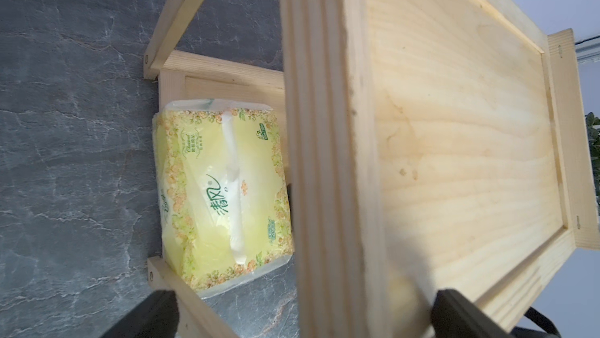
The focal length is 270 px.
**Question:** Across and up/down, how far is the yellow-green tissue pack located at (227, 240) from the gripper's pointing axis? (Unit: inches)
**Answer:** It's 2.1 in to the left and 2.4 in down in the gripper's frame.

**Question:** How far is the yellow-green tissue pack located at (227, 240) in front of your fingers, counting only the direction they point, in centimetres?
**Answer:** Around 9.2 cm to go.

